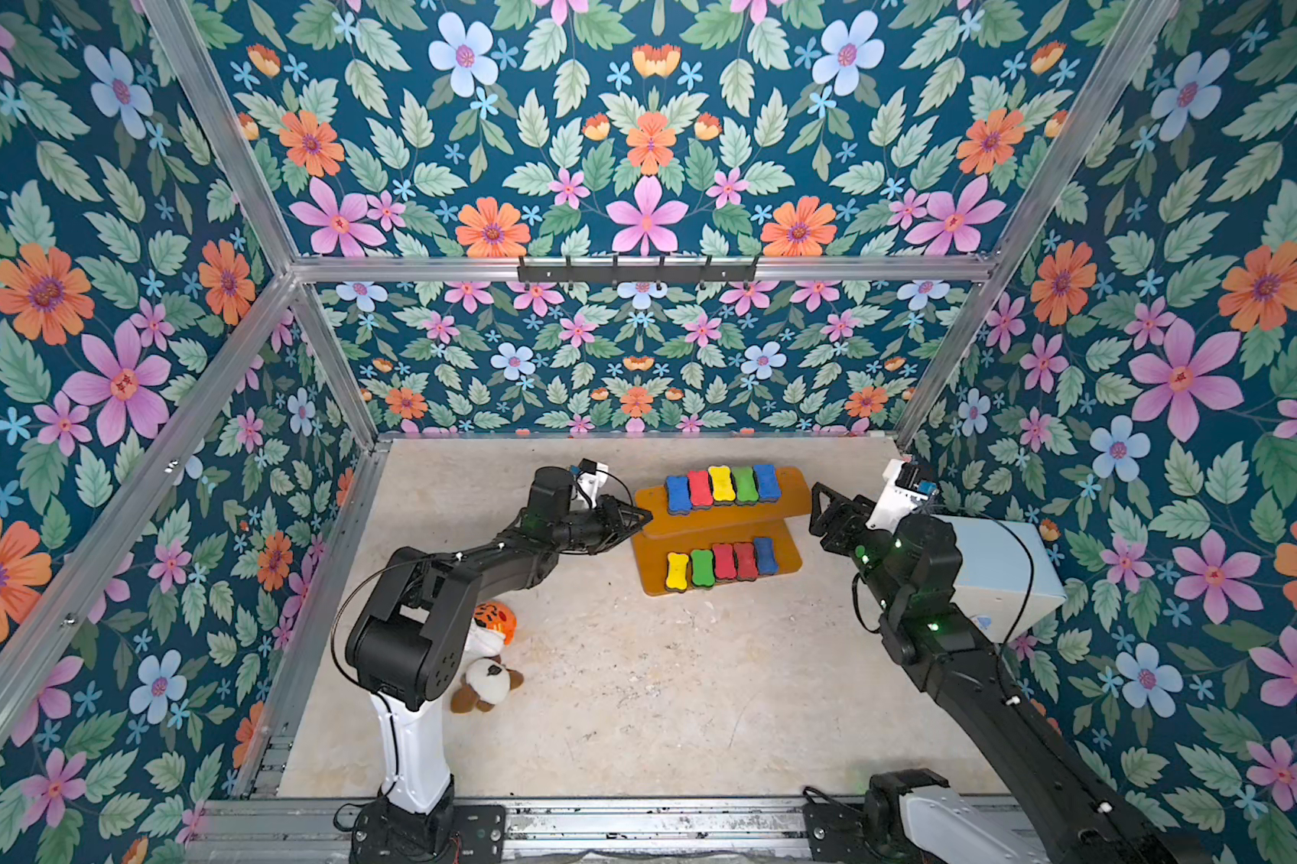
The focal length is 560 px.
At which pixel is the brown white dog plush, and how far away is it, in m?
(486, 681), 0.865 m
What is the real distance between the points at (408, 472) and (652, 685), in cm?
66.4
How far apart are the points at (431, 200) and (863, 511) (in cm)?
78.1
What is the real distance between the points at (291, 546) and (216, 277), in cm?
45.2
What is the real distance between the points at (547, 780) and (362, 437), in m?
0.830
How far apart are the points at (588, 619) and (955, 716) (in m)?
0.556
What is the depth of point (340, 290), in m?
1.002
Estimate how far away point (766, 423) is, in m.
1.251
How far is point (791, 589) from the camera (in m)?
1.005
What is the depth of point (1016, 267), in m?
0.931
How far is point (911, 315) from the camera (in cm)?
104.4
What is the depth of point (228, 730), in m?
0.841
